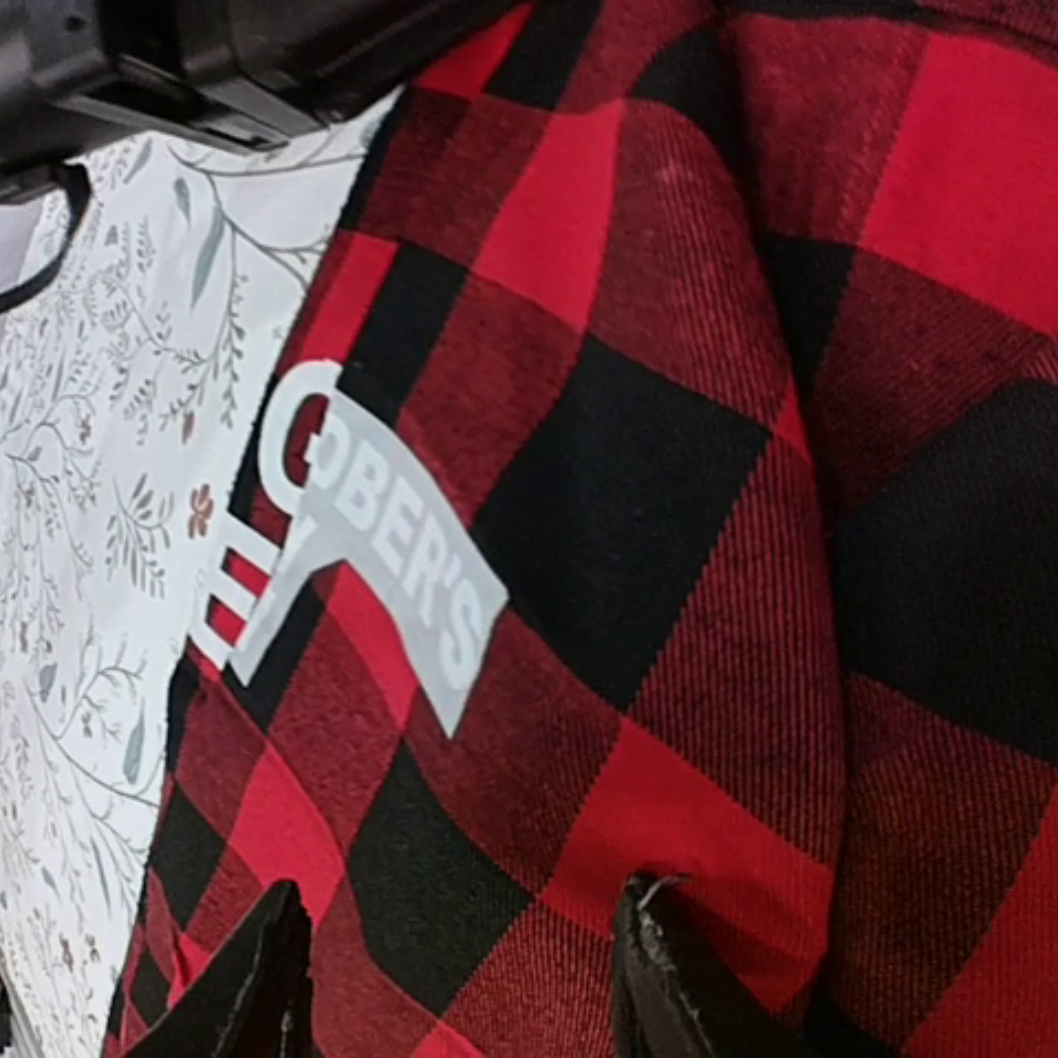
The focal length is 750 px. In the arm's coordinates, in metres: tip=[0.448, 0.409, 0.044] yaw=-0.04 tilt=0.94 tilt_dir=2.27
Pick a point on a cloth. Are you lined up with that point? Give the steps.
Cloth: pixel (717, 516)
Where the gripper would land if lowered vertically: (501, 895)
Gap right in the picture: about 0.037 m
Gap up in the picture: about 0.049 m
Picture right, in the arm's axes = (cos(yaw), sin(yaw)) = (cos(-0.04), sin(-0.04)) = (0.999, -0.040)
Picture up, in the arm's axes = (-sin(yaw), cos(yaw)) = (0.040, 0.999)
Move = gap right * picture right + gap up * picture up = 0.037 * (0.999, -0.040) + 0.049 * (0.040, 0.999) = (0.039, 0.047) m
New position = tip + move = (0.448, 0.409) + (0.039, 0.047) = (0.487, 0.456) m
Length of the move = sqrt(0.039^2 + 0.047^2) = 0.061 m
Lined up (within 0.02 m)? 0.061 >= 0.02, so no
